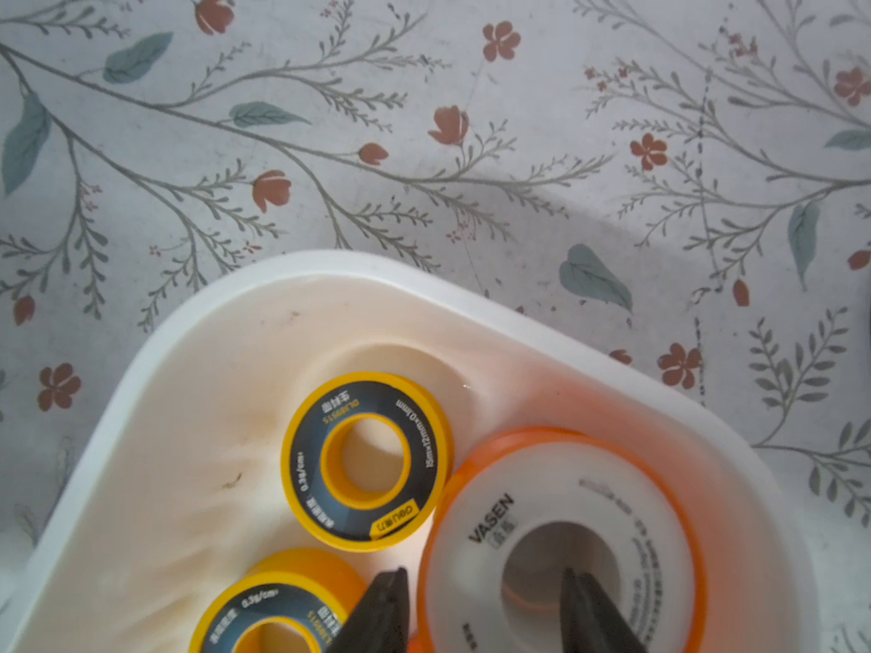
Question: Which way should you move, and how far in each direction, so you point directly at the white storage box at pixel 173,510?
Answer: 86 millimeters left, 3 millimeters up.

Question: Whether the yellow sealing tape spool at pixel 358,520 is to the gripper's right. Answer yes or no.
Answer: No.

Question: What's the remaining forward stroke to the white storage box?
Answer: 22 millimeters.

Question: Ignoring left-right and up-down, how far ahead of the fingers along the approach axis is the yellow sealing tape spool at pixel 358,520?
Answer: 37 millimeters.

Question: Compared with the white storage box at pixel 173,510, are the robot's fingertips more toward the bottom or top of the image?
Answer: Bottom.

